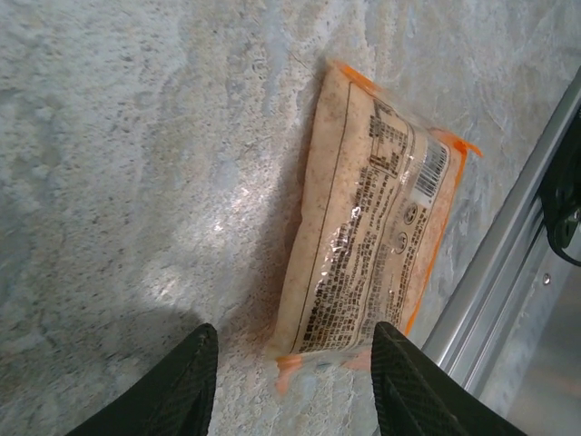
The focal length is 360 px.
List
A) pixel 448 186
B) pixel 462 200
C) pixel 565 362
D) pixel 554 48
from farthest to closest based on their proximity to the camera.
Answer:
pixel 565 362 > pixel 554 48 > pixel 462 200 > pixel 448 186

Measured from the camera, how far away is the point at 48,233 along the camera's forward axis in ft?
0.23

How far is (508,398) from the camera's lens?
0.863 feet

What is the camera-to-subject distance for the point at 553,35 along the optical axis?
21.9 cm

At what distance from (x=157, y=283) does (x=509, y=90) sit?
20.4 centimetres

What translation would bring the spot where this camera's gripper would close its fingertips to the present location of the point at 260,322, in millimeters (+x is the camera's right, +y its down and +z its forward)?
(-10, -2, 13)

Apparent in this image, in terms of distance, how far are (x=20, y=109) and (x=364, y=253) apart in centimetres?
9.2

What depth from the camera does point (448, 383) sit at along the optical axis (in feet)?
0.20

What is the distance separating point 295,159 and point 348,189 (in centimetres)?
1.9

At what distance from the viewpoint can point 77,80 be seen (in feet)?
0.23

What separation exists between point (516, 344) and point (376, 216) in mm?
223

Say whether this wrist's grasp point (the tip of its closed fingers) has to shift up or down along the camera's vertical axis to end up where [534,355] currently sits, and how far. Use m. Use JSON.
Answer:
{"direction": "down", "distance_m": 0.078}

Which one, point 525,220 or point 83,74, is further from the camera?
point 525,220

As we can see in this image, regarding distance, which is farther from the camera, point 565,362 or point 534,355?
point 565,362

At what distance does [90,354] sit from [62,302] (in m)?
0.01

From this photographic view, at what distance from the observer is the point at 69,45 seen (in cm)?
6.9

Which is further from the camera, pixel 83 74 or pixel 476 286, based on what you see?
pixel 476 286

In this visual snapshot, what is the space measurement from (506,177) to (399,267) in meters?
0.12

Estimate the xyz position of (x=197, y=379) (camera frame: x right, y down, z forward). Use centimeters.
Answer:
(-2.0, 3.5, 7.8)

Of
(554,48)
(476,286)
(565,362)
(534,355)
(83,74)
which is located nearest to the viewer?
(83,74)

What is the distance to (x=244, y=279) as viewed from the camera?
0.10 metres

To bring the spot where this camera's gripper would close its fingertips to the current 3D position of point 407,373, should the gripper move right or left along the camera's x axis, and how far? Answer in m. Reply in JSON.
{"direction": "right", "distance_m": 0.021}

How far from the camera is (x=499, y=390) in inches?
9.83

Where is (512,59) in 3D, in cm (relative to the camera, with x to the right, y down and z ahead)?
(12.0, -8.6, 18.9)

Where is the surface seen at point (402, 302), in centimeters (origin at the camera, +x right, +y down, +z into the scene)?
(4.2, 3.1, 13.2)

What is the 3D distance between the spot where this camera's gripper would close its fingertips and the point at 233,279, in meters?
0.02

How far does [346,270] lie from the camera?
10.6cm
